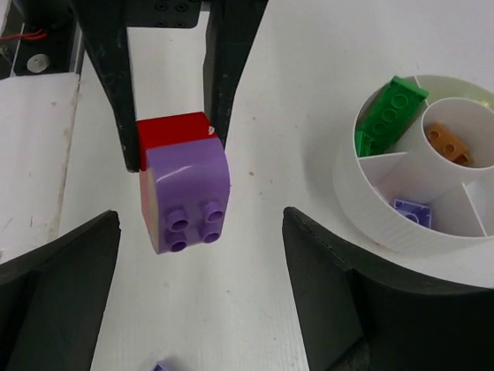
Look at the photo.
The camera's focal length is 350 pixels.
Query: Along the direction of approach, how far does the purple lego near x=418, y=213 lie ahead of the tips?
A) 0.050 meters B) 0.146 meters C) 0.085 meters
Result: C)
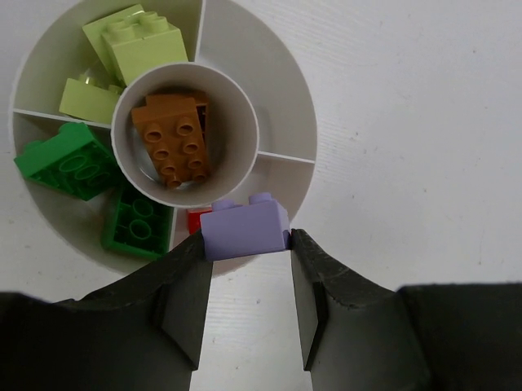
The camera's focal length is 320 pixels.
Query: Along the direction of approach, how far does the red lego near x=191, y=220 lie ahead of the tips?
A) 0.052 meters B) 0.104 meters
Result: A)
